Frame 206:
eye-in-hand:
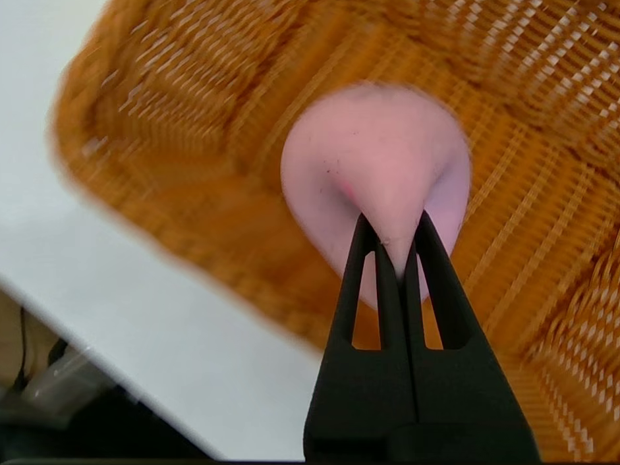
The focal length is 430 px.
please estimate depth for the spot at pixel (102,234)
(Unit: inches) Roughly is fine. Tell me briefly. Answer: Close to 14 inches.
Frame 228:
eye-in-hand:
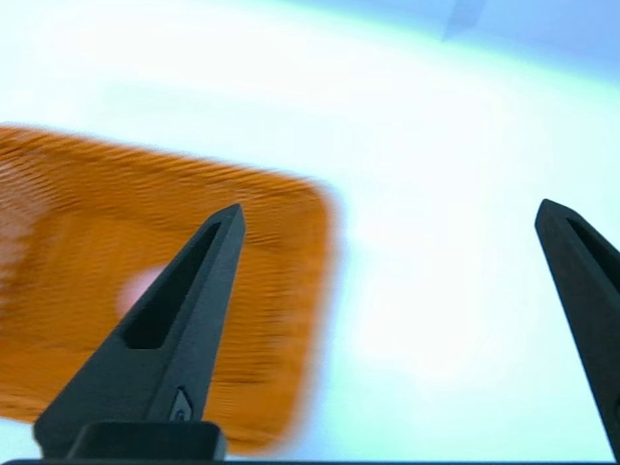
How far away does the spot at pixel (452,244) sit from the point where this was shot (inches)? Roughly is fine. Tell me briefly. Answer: Close to 18 inches.
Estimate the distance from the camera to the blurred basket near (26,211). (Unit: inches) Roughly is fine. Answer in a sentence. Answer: Its depth is about 18 inches.
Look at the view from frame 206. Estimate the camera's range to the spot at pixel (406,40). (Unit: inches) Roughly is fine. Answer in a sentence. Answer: It's roughly 12 inches from the lens.
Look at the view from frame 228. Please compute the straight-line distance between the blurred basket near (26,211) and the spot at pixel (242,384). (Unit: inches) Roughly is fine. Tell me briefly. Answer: 11 inches or so.
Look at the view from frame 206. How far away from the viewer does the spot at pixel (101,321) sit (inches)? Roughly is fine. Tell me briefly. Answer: Roughly 14 inches from the viewpoint.
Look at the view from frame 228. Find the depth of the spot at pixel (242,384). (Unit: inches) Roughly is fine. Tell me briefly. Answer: About 16 inches from the camera.
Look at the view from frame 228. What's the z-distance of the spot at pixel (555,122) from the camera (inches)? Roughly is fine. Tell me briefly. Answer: About 19 inches from the camera.
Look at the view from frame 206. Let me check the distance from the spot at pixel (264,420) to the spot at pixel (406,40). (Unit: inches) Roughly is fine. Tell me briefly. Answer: Roughly 12 inches in a straight line.
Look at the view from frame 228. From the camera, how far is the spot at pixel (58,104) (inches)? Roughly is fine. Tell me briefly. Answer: 21 inches from the camera.
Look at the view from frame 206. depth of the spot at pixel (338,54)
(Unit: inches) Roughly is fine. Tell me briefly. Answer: Somewhere near 12 inches.
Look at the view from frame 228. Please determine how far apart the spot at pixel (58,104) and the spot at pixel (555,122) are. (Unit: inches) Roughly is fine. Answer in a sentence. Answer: I'd say 24 inches.
